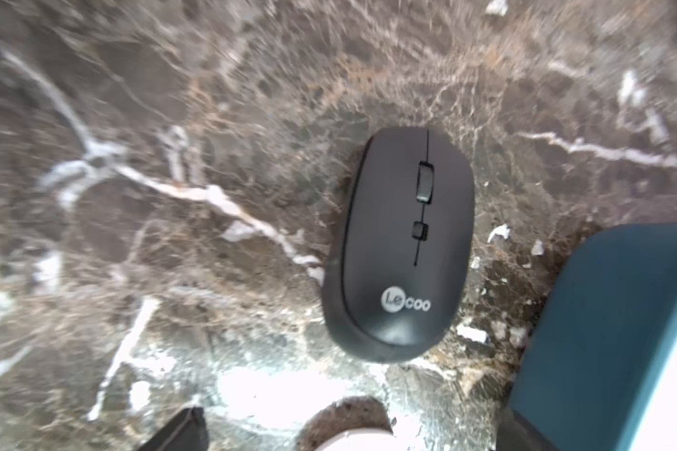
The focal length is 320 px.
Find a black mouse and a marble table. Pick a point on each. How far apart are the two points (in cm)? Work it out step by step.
Black mouse: pixel (397, 246), depth ≈ 12.3 cm
Marble table: pixel (100, 108), depth ≈ 12.4 cm
Gap in the image plane ≈ 12.6 cm
Depth gap = 12.4 - 12.3 = 0.1 cm
Straight-line distance = sqrt(gap in the image plane^2 + depth gap^2) = sqrt(12.6^2 + 0.1^2) = 12.6 cm
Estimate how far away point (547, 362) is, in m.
0.148
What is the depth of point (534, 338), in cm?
16.2
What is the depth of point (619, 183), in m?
0.173
